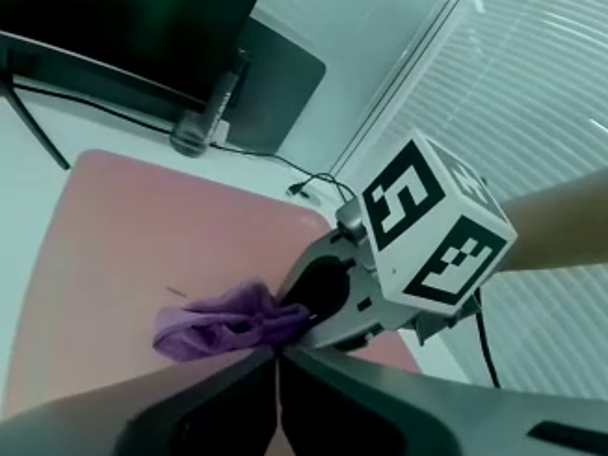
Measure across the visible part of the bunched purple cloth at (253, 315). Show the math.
Actual size ≈ 12.1 cm
Opposite edges: (156, 332), (307, 307)
Size in the image = √((307 − 156)² + (332 − 307)²) = 153 px
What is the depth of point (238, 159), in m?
0.580
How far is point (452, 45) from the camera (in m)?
0.580
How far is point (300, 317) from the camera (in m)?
0.215
